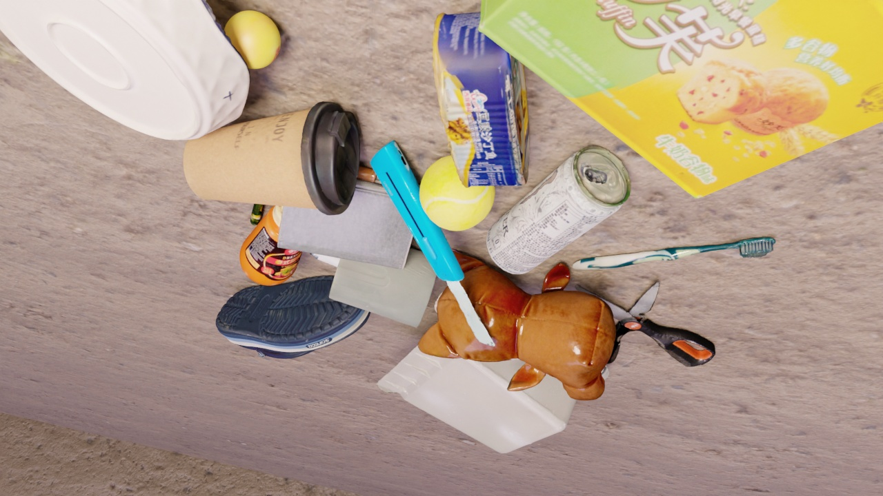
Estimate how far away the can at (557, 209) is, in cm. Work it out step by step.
Edge pixels: (489, 256), (623, 162)
Actual span across the view ≈ 14.4 cm
Apparent span = √((623 − 489)² + (256 − 162)²) = 164 px
Focal length ≈ 630 px
Depth = focal length × actual span / apparent span = 630 × 14.4 / 164 = 55.3 cm
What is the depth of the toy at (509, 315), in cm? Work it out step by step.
Edge pixels: (435, 307), (615, 339)
Actual span across the view ≈ 19.4 cm
Apparent span = √((615 − 435)² + (339 − 307)²) = 183 px
Depth = focal length × actual span / apparent span = 630 × 19.4 / 183 = 66.8 cm
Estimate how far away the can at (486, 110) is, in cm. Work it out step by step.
Edge pixels: (473, 12), (494, 186)
Actual span across the view ≈ 12.5 cm
Apparent span = √((494 − 473)² + (186 − 12)²) = 175 px
Depth = focal length × actual span / apparent span = 630 × 12.5 / 175 = 45.0 cm
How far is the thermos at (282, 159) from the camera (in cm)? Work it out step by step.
Edge pixels: (185, 144), (359, 165)
Actual span across the view ≈ 14.7 cm
Apparent span = √((359 − 185)² + (165 − 144)²) = 175 px
Depth = focal length × actual span / apparent span = 630 × 14.7 / 175 = 52.9 cm
